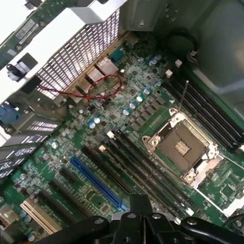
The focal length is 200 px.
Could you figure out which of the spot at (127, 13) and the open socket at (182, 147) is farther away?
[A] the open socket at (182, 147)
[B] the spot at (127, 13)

A

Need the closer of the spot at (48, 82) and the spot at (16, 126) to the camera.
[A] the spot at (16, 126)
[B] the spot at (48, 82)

A

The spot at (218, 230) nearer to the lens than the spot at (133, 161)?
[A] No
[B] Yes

B

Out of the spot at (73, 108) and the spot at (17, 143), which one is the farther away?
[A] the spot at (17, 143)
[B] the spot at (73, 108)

B

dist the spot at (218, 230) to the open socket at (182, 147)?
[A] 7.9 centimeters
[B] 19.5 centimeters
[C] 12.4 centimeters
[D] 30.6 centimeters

B

